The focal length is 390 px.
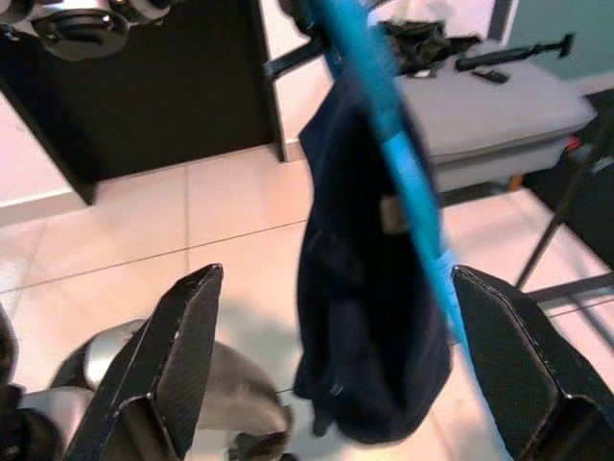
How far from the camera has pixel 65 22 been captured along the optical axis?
0.839 ft

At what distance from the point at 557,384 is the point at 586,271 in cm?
111.7

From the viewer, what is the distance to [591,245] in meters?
1.00

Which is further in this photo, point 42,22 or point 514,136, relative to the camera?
point 514,136

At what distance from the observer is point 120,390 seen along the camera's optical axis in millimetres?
68

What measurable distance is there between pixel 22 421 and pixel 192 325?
258 mm

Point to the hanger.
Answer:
(384, 115)

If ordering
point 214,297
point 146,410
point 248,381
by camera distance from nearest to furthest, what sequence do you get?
point 146,410
point 214,297
point 248,381

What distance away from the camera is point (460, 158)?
0.91 meters

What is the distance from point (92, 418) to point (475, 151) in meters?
0.94

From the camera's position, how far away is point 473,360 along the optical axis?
102 millimetres

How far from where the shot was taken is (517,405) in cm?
7.9

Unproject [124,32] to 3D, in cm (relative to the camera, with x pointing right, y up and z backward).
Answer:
(-13.8, 14.2, -28.3)

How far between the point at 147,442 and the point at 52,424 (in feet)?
0.88

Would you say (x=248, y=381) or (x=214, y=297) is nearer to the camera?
(x=214, y=297)

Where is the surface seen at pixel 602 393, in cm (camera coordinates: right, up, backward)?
(5.1, -2.9, -6.6)

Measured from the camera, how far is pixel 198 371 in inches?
3.43

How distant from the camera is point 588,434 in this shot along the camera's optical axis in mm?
66
